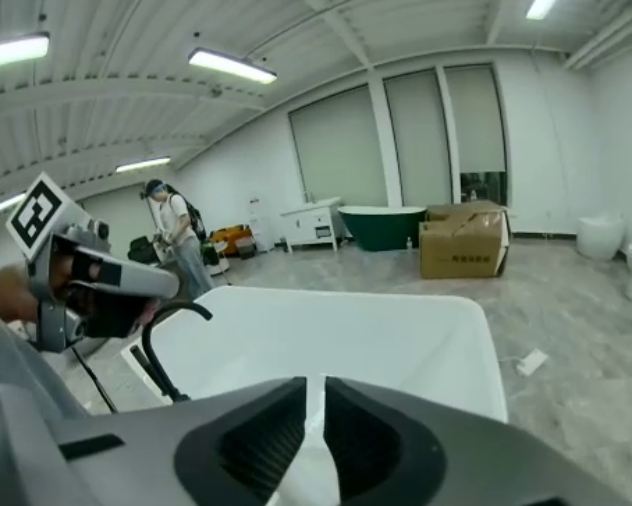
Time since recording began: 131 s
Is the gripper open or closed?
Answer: The gripper is slightly open, with a narrow gap between its jaws.
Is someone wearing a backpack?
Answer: Yes, the person in the background is wearing a backpack.
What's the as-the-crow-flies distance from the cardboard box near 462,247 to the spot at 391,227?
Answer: Around 1.26 metres.
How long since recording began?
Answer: 131 s
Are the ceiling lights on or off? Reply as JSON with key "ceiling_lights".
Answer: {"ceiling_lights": "on"}
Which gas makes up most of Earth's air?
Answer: Nitrogen
